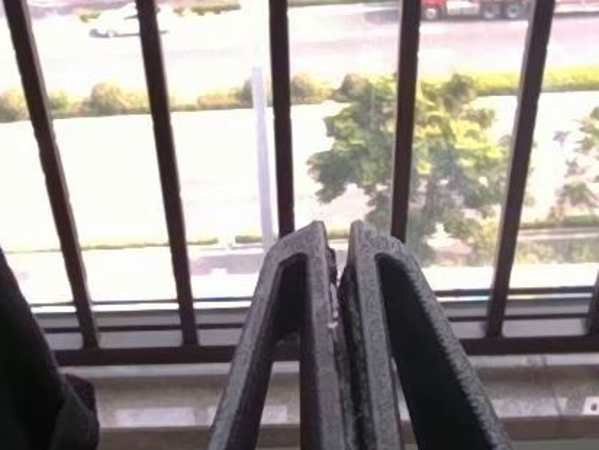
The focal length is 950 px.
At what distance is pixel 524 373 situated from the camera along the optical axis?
118.7 cm

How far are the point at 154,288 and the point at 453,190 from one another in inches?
15.05

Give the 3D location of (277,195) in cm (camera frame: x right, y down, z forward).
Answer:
(-2.7, -3.1, 104.5)

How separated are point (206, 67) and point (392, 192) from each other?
9.59 inches

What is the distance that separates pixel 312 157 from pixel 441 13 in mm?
207

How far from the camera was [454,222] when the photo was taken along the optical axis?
1111mm

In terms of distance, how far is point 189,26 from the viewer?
0.933 m

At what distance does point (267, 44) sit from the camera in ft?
3.084

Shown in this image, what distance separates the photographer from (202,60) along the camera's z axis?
957 millimetres

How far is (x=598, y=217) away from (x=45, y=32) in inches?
25.50

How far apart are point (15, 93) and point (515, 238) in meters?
0.569

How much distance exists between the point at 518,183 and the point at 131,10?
447 mm

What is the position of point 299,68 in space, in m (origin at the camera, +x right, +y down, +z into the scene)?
(-0.003, -0.155, 0.966)

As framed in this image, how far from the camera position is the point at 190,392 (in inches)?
45.76

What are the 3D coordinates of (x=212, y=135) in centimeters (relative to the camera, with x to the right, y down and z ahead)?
(-9.6, -9.3, 101.6)

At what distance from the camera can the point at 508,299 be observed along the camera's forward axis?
119.9cm

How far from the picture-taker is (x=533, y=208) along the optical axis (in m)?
1.103

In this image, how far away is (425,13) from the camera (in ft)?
3.069
